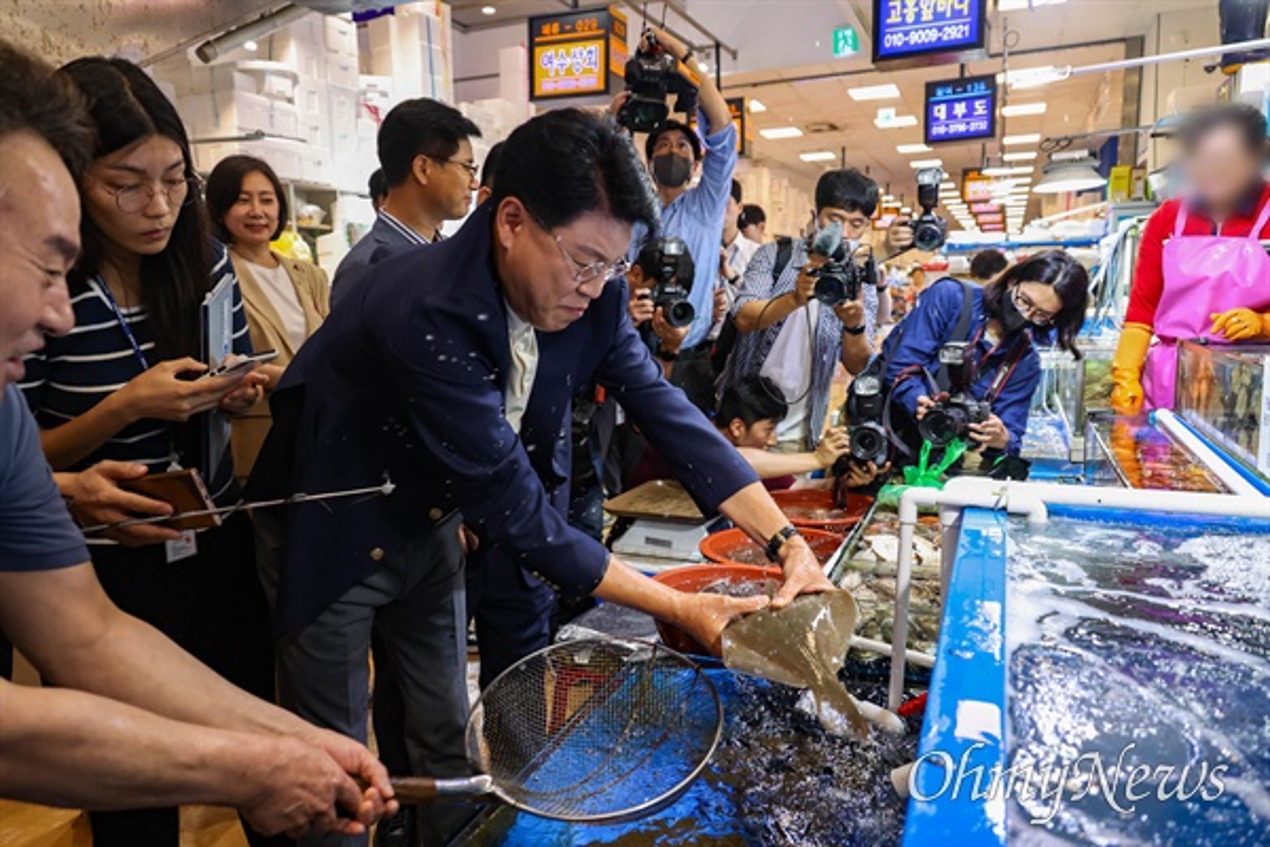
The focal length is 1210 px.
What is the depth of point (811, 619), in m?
1.73
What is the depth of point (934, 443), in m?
2.65
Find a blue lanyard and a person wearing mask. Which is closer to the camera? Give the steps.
Blue lanyard: pixel (121, 322), depth ≈ 190.2 cm
Person wearing mask: pixel (693, 210), depth ≈ 309.1 cm
Depths: 190.2 < 309.1
Answer: blue lanyard
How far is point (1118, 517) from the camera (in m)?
1.69
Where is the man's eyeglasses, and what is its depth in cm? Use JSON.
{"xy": [581, 267], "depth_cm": 172.4}
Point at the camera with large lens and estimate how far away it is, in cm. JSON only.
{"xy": [655, 87], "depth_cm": 288.7}
